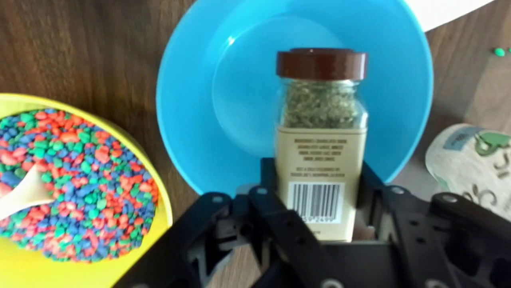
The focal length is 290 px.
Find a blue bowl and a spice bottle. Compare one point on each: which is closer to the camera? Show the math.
Blue bowl: at (218, 82), depth ~ 23.8 cm
Spice bottle: at (321, 126), depth ~ 13.2 cm
Compare the depths: 13.2 < 23.8
Closer: spice bottle
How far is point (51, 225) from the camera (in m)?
0.225
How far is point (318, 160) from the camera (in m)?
0.137
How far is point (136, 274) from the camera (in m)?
0.081
